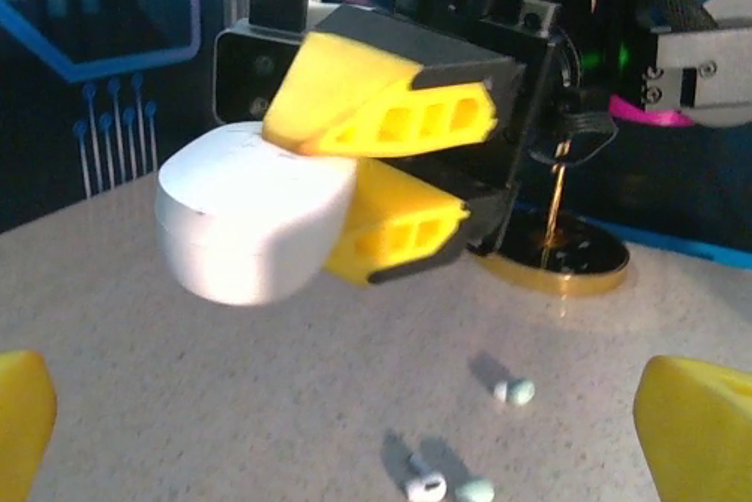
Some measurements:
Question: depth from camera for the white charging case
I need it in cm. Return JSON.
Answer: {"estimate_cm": 11.6}

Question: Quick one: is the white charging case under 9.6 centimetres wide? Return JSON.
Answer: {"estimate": true}

